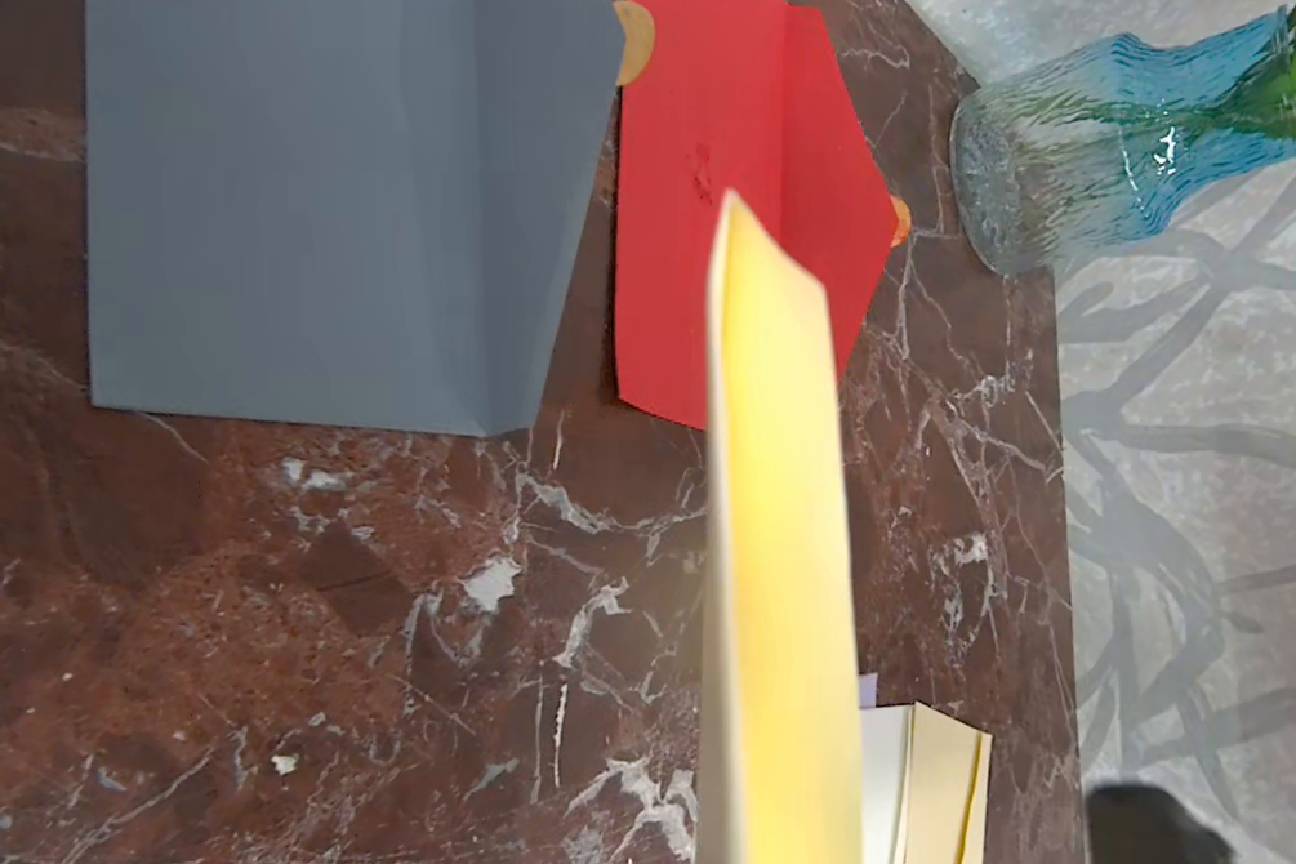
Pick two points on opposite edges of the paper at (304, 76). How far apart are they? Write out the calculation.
Actual size ≈ 13.8 cm
Opposite edges: (88, 76), (615, 76)
Apparent size = 615 − 88 = 527 px
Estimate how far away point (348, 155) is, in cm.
25.8
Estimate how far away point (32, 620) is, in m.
0.191
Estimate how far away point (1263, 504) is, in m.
0.709
